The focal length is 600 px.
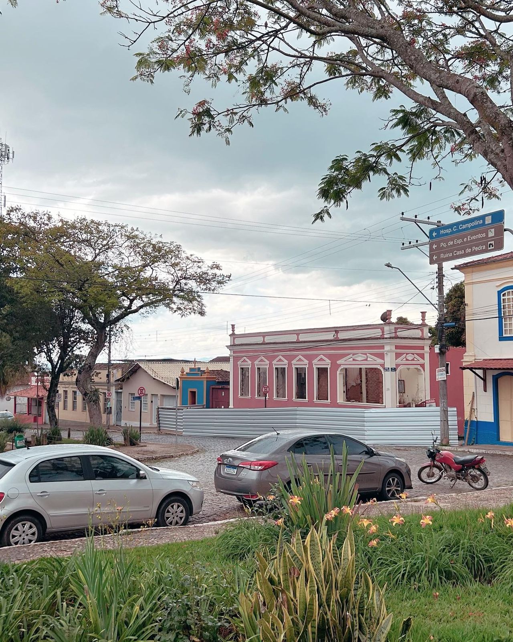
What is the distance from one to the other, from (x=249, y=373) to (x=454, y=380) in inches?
551

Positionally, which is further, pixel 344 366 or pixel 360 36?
pixel 344 366

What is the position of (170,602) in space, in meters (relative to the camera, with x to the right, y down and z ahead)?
(-0.55, 1.81, 3.84)

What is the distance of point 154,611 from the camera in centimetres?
391

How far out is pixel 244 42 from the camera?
9.70 meters

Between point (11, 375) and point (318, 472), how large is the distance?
28.5 metres

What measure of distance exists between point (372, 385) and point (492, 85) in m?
28.0

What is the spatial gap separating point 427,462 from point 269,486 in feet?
39.6

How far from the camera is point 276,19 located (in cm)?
947

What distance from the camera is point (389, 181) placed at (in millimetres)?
10484

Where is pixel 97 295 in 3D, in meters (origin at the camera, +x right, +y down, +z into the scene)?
(-7.64, -1.22, 28.66)

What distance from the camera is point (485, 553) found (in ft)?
19.9

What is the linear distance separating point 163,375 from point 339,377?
20231 mm

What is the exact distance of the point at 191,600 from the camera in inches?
153

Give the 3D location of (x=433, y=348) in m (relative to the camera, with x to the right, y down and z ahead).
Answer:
(10.79, 1.70, 36.44)

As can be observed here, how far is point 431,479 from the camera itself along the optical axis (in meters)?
15.0

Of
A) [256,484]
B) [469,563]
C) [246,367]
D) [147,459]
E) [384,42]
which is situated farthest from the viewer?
[246,367]

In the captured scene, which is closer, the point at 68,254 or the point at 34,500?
the point at 34,500

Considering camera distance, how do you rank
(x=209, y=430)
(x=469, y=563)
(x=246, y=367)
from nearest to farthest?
(x=469, y=563), (x=209, y=430), (x=246, y=367)

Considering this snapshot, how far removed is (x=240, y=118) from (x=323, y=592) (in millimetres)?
8453

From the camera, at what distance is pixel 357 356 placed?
3531cm

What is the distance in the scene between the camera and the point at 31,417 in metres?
63.2

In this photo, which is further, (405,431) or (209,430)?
(209,430)
